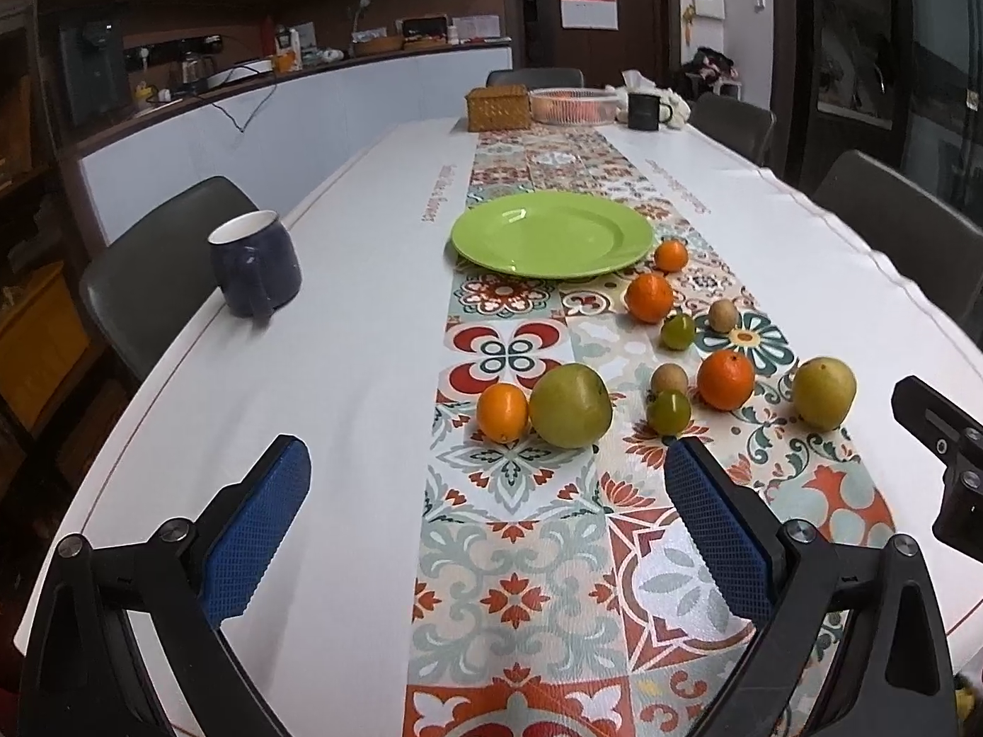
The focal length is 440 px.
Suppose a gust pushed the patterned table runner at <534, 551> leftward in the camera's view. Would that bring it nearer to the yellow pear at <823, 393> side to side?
No.
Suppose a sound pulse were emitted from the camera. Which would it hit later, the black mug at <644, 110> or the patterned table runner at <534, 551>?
The black mug.
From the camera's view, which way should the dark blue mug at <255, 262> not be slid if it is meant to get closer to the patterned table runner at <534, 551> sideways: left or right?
Left.
